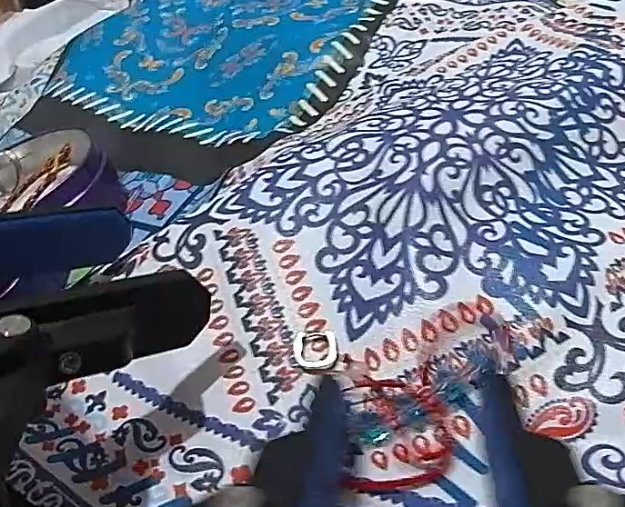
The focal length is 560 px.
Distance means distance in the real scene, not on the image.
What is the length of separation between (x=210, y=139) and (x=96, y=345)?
18.3cm

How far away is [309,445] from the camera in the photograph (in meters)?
0.096

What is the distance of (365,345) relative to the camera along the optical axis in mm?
132

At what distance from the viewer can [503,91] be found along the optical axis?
0.168 meters

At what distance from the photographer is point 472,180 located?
15.1 centimetres

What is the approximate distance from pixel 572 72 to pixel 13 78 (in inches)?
31.02

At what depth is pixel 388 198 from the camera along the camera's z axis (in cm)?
15.2

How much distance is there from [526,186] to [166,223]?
0.481 ft

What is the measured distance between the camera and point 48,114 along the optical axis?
0.303m

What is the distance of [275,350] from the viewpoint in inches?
5.46

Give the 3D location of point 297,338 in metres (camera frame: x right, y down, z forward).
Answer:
(-0.004, 0.021, 0.139)

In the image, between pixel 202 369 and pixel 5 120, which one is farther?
pixel 5 120

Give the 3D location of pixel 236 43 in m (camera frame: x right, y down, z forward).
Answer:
(-0.047, -0.123, 0.313)

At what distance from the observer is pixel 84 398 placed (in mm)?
142

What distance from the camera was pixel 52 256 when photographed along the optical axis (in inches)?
5.91

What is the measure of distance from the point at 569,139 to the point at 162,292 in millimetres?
124

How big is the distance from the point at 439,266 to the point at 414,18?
19.1 centimetres

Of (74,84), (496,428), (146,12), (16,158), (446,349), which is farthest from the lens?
(146,12)

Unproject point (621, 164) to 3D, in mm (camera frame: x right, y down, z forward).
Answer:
(95, -28, 155)

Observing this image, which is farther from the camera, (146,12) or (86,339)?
(146,12)

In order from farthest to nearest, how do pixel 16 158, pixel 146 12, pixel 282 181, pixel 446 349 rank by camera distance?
pixel 146 12 > pixel 16 158 > pixel 282 181 > pixel 446 349

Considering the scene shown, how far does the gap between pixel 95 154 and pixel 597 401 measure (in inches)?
8.32
